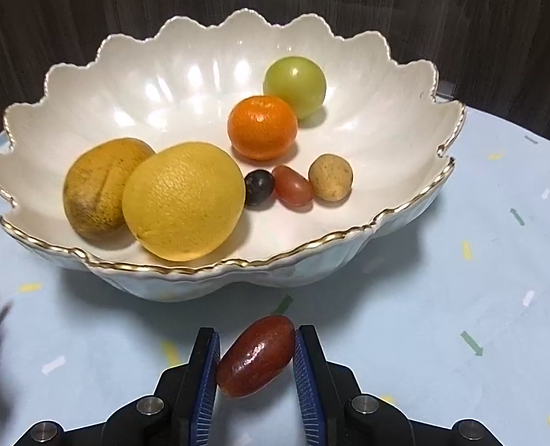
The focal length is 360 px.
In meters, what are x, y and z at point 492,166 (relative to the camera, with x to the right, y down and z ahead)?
(0.174, -0.047, 0.247)

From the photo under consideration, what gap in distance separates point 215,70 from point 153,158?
17.4 cm

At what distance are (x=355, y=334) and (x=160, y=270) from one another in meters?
0.10

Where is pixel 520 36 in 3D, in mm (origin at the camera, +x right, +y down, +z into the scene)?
(361, -277, 381)

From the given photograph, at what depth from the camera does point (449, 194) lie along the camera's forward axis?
0.740 ft

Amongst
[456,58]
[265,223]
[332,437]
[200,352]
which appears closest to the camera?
[332,437]

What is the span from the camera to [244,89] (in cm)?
29.4

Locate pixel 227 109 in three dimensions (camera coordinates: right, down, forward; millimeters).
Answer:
(-39, -94, 285)

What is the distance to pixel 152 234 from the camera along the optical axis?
0.15 meters

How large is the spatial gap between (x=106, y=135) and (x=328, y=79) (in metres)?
0.18

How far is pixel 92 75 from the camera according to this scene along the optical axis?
249 mm

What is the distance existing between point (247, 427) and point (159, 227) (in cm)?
9.2

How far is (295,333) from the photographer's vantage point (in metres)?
0.12

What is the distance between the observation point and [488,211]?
0.701 feet

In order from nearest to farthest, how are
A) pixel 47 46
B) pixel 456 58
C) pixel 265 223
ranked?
pixel 265 223 → pixel 456 58 → pixel 47 46

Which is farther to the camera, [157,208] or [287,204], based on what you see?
[287,204]

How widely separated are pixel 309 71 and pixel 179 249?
0.16 m

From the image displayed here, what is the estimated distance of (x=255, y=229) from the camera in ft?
0.64

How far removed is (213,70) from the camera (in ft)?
0.97

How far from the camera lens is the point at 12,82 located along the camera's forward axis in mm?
680

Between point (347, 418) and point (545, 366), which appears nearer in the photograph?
point (347, 418)

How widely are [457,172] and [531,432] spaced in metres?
0.19

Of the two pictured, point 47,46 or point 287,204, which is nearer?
point 287,204
